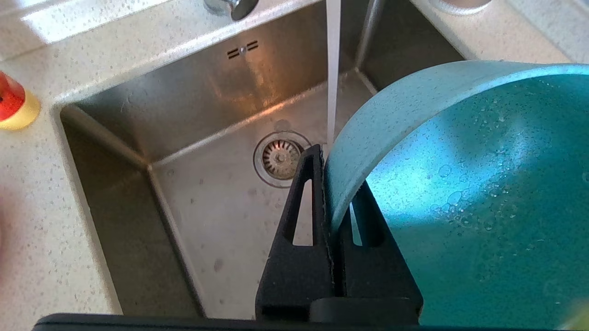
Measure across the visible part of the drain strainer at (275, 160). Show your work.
True size ≈ 11.2 cm
Endpoints: (265, 181), (290, 131)
Apparent size = √((290 − 265)² + (181 − 131)²) = 56 px
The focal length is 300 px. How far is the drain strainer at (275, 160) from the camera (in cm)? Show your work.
Distance = focal length × true size ÷ apparent size = 300 × 11.2 ÷ 56 = 60.0 cm
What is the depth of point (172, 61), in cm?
39.7
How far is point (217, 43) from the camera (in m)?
0.410
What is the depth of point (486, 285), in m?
0.138
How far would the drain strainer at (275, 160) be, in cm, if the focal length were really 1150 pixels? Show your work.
Distance = focal length × true size ÷ apparent size = 1150 × 11.2 ÷ 56 = 230.0 cm
